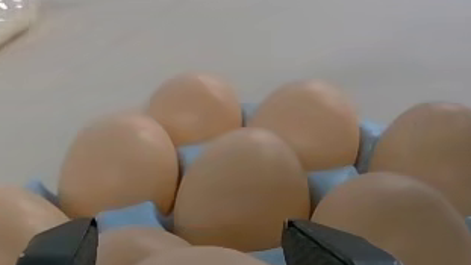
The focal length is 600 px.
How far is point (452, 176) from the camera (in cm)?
18.2
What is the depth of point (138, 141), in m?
0.204
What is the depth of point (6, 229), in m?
0.162
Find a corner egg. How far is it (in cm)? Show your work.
Location: (246, 185)
Opposite edges: (179, 190), (308, 190)
Span in the image = 308 − 179 = 129 px
True span ≈ 3.9 cm
Depth = focal length × true span / span in the image = 600 × 3.9 / 129 = 18.1 cm
